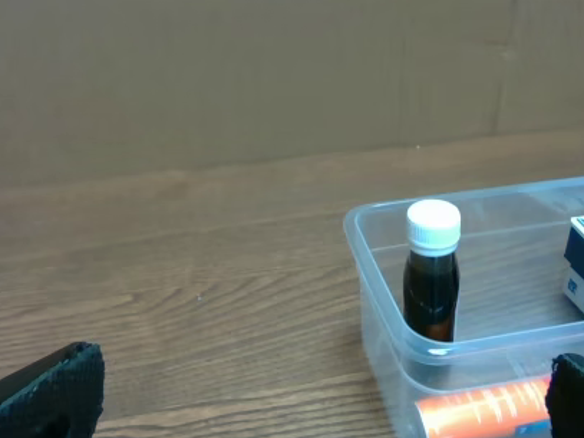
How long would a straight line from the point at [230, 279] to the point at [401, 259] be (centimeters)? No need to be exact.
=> 16 cm
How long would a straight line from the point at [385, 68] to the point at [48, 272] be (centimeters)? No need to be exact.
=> 44 cm
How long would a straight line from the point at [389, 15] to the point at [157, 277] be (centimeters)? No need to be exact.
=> 40 cm
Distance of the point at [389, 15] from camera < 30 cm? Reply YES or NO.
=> NO
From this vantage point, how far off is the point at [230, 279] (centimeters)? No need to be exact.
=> 41 cm
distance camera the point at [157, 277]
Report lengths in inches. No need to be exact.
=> 16 in
